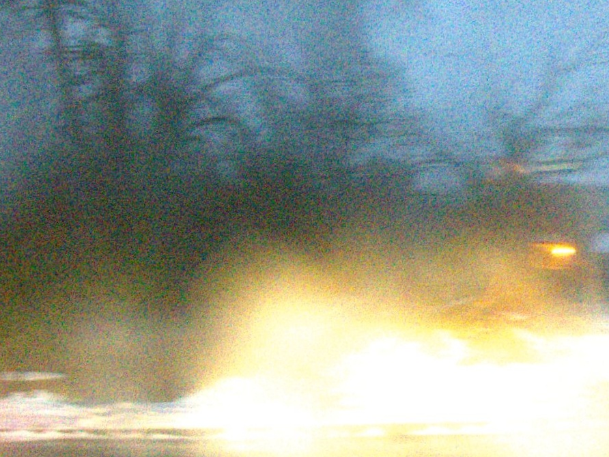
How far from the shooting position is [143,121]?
29.7 metres

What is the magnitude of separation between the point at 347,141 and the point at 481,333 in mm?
10206

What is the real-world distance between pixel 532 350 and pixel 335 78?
16723mm

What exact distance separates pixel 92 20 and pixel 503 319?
13440mm

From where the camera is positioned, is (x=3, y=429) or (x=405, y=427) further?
(x=3, y=429)

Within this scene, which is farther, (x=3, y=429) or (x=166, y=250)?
(x=166, y=250)

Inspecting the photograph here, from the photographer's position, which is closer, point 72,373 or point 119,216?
point 72,373

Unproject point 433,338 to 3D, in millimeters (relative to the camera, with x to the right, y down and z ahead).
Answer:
(1893, 1539, 16087)

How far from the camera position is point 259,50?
27.8 meters

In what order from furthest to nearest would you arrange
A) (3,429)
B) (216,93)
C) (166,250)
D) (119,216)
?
1. (166,250)
2. (216,93)
3. (119,216)
4. (3,429)

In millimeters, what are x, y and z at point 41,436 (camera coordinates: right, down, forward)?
(-3170, 2396, 13517)

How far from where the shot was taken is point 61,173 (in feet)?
80.9

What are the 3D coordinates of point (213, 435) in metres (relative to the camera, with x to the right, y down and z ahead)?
(-1.04, 2.26, 12.65)

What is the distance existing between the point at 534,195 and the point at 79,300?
28.7 ft

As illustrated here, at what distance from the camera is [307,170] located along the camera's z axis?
1130 inches

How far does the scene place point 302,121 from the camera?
26.4 meters

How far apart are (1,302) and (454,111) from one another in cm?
1111

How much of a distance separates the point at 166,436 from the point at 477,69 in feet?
43.6

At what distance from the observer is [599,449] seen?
970 cm

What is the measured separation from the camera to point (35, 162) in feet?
79.8

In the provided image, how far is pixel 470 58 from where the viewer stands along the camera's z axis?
23.8m

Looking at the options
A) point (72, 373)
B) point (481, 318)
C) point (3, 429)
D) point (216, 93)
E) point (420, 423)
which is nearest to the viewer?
point (420, 423)

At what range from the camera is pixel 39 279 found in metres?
19.5
